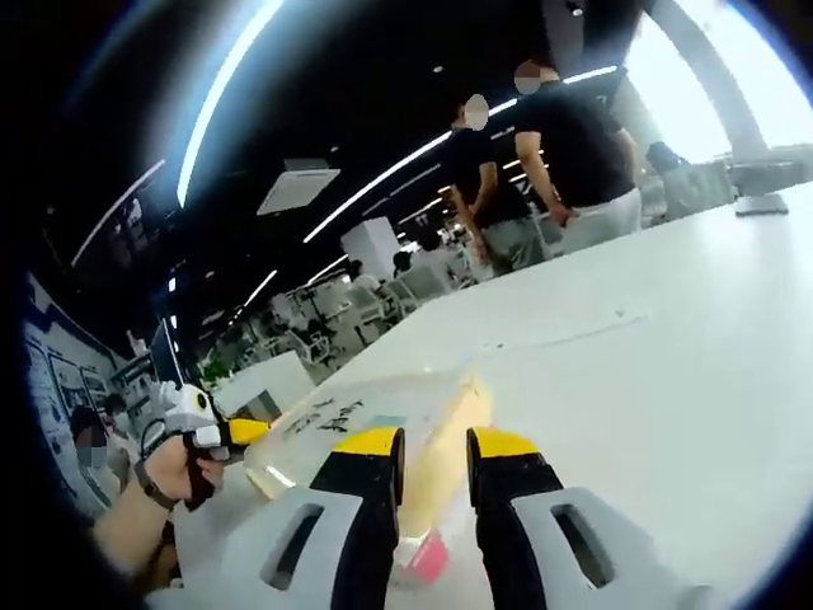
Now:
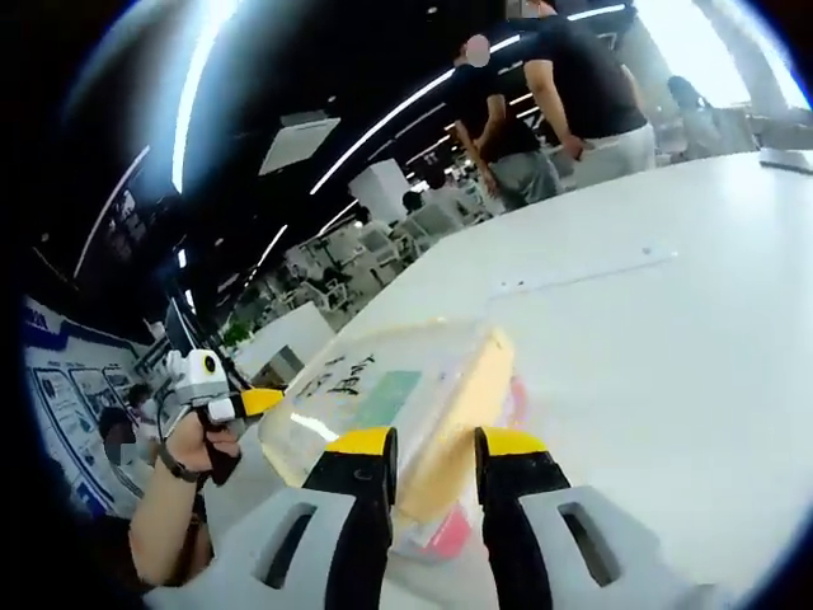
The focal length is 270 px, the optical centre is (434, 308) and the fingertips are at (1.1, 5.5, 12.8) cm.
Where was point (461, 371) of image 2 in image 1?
[444, 415]
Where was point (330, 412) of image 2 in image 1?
[320, 446]
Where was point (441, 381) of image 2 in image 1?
[425, 423]
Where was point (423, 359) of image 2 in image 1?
[409, 404]
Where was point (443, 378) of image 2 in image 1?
[428, 420]
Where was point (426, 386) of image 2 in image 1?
[411, 427]
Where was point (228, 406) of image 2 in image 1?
[214, 432]
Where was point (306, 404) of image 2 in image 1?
[295, 439]
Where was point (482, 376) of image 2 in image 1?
[462, 419]
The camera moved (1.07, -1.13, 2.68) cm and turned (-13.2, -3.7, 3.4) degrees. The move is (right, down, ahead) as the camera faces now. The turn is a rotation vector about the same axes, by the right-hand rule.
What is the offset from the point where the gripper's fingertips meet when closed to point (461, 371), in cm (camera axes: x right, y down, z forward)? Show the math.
Match in image 1: (444, 415)
Lens distortion: too large to triangulate
Estimated depth ≈ 14.8 cm
Right of the camera = (x − centre x) × depth ÷ focal length = (461 − 434) × 14.8 ÷ 270 = 1.5 cm
Down from the camera = (y − centre y) × depth ÷ focal length = (371 − 308) × 14.8 ÷ 270 = 3.5 cm
Offset = (right, down, depth) − fingertips = (1.5, 3.5, 14.8) − (1.1, 5.5, 12.8) = (0.4, -2.0, 2.0) cm
Is that point where the fingertips would close? no
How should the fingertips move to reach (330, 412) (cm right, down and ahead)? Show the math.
Match in image 1: (320, 446)
Lens distortion: too large to triangulate
Estimated depth ≈ 17.9 cm
Right of the camera ≈ -7.7 cm
Down from the camera ≈ 7.7 cm
Offset = (right, down, depth) − fingertips = (-7.7, 7.7, 17.9) − (1.1, 5.5, 12.8) = (-8.8, 2.2, 5.1) cm
Is that point where the fingertips would close? no
